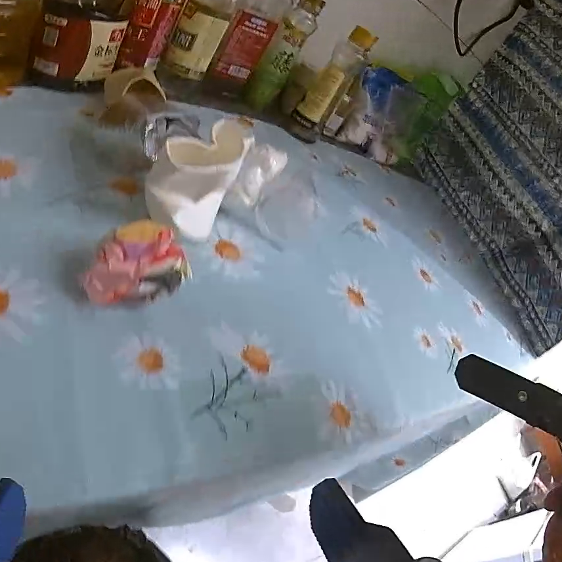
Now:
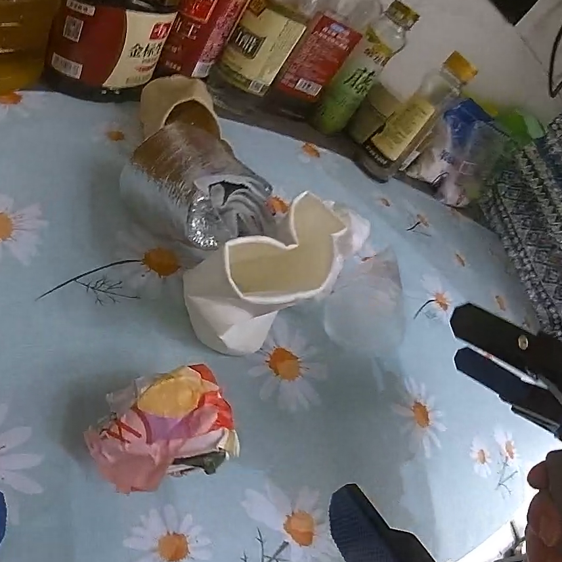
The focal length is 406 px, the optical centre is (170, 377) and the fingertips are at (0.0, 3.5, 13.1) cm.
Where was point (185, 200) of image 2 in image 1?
[139, 130]
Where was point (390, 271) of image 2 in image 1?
[305, 183]
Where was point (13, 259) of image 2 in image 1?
[19, 187]
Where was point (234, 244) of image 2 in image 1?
[172, 141]
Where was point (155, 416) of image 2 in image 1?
[129, 243]
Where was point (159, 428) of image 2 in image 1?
[132, 251]
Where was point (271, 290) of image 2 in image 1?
[200, 165]
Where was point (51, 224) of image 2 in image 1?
[45, 167]
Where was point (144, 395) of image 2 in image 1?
[120, 230]
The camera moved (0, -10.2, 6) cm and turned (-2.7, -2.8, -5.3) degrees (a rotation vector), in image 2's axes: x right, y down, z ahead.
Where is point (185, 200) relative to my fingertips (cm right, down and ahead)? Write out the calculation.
Match in image 1: (139, 130)
Lens distortion: too large to triangulate
Estimated depth: about 17.9 cm
Right of the camera: about 0.7 cm
Down from the camera: about -8.3 cm
From the fingertips = (right, down, depth) - fingertips = (0.7, -8.3, 17.9) - (0.0, 3.5, 13.1) = (0.7, -11.8, 4.8) cm
Between the fingers? no
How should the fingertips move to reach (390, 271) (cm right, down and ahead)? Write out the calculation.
Match in image 1: (305, 183)
Lens distortion: too large to triangulate
Estimated depth: about 24.4 cm
Right of the camera: about 15.2 cm
Down from the camera: about -7.3 cm
From the fingertips = (right, down, depth) - fingertips = (15.2, -7.3, 24.4) - (0.0, 3.5, 13.1) = (15.2, -10.8, 11.3) cm
Between the fingers? no
